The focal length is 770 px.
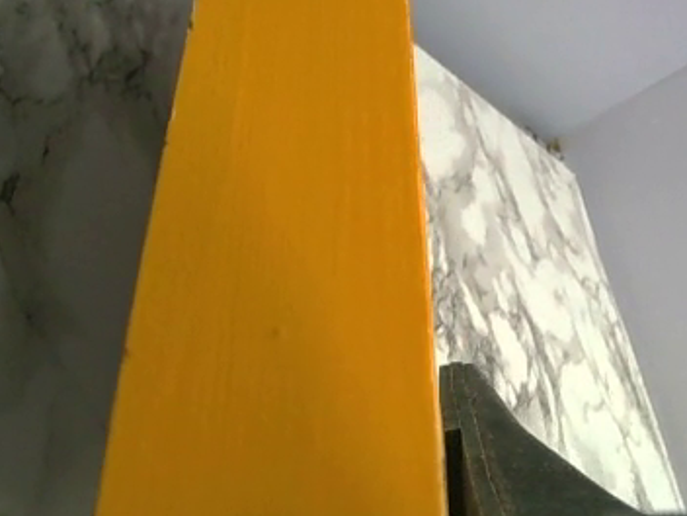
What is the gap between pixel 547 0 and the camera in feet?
2.271

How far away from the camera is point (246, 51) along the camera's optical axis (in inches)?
3.67

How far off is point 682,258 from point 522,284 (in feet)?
0.818

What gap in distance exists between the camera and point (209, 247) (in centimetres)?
7.5

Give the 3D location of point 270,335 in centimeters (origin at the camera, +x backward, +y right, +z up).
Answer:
(-6.8, -0.6, -0.7)

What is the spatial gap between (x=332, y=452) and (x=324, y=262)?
1.9 cm

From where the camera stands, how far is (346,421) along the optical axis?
0.062 m

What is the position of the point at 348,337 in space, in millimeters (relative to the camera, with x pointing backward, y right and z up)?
(-67, 1, -7)

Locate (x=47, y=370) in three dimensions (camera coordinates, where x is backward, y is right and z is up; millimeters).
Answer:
(-266, -98, -38)

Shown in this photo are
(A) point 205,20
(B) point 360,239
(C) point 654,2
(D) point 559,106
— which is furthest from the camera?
(D) point 559,106

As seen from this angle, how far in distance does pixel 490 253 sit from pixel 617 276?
280mm

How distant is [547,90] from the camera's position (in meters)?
0.804

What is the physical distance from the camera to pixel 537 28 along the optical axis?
721mm

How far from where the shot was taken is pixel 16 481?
242mm

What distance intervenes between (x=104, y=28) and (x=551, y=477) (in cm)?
33.0

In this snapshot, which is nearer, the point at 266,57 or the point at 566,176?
the point at 266,57

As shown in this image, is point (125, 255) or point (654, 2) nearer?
point (125, 255)

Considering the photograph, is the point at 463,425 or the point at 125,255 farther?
the point at 125,255

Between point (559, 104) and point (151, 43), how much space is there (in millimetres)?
559

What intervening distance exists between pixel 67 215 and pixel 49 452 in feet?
0.298

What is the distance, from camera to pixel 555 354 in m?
0.589

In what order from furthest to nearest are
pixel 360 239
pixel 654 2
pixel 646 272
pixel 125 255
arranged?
pixel 646 272
pixel 654 2
pixel 125 255
pixel 360 239

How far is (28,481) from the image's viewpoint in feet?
0.802
